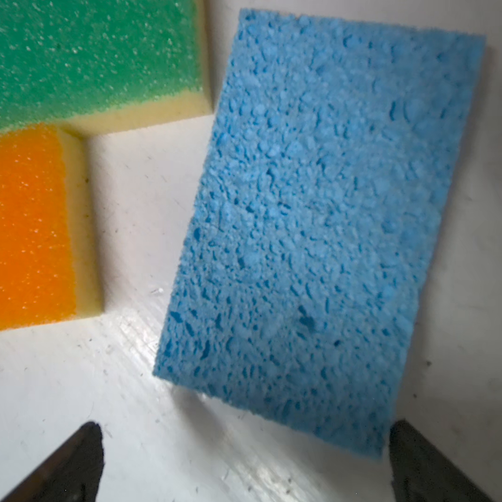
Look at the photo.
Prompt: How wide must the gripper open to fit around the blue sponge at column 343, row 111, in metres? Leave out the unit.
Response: 0.074

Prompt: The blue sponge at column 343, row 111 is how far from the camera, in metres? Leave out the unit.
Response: 0.098

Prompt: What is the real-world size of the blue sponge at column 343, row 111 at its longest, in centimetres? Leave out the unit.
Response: 11.9

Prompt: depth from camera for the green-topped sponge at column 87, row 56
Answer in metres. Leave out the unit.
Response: 0.113

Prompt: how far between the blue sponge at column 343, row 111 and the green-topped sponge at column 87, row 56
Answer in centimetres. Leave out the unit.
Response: 9.1

